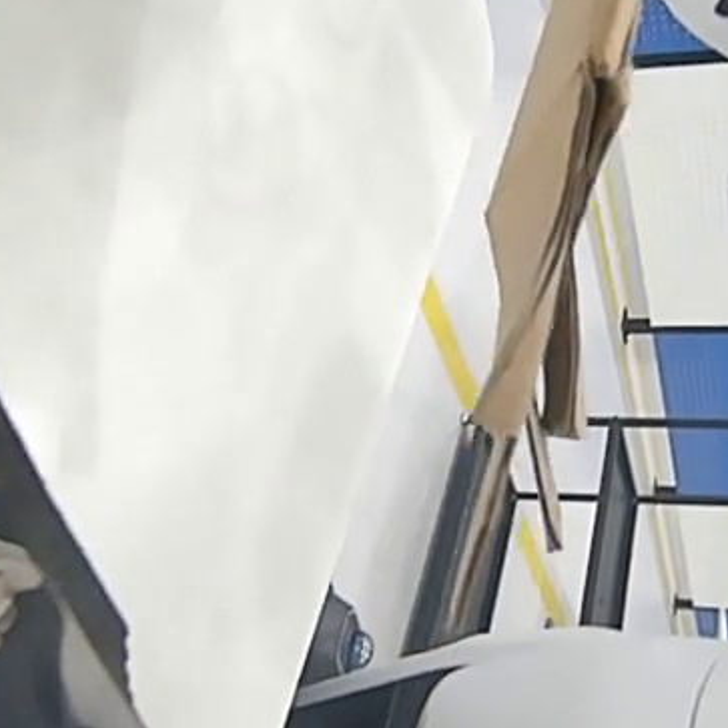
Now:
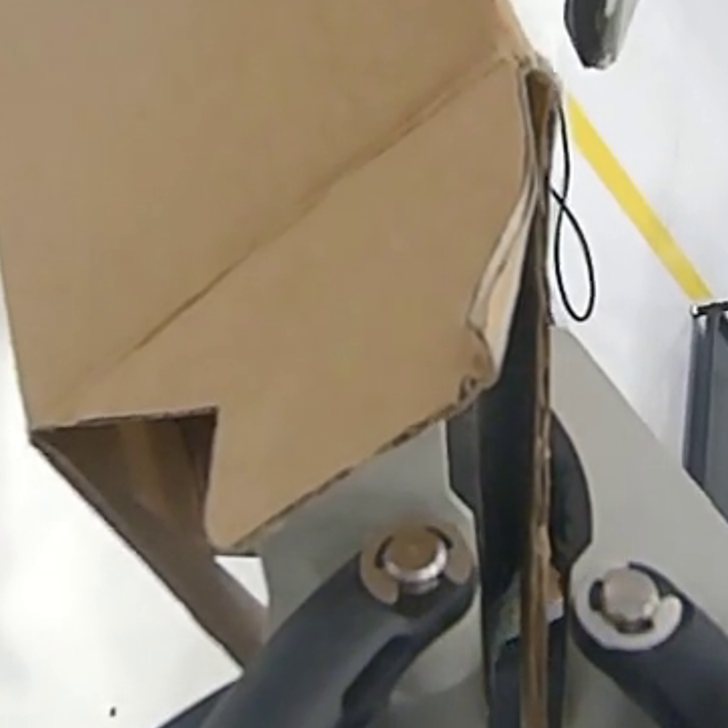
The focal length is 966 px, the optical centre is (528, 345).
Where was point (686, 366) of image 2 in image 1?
[447, 470]
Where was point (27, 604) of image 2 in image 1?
out of view
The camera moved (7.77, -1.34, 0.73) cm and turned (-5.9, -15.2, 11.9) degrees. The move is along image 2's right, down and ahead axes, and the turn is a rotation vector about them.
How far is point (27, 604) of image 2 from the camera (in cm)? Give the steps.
Same point in image 1: out of view, so can't triangulate
Depth ≈ 26.7 cm
